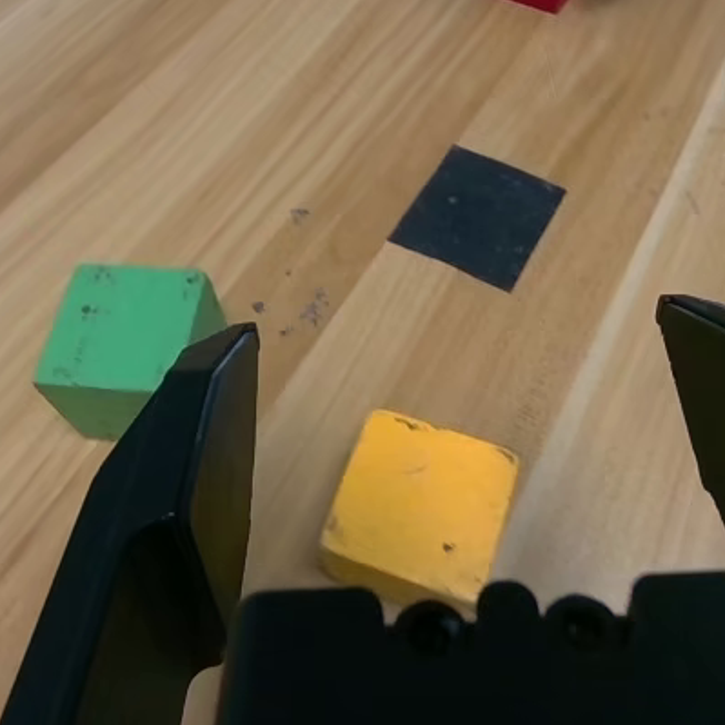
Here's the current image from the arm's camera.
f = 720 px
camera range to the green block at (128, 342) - 8 inches
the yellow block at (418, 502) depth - 7 inches
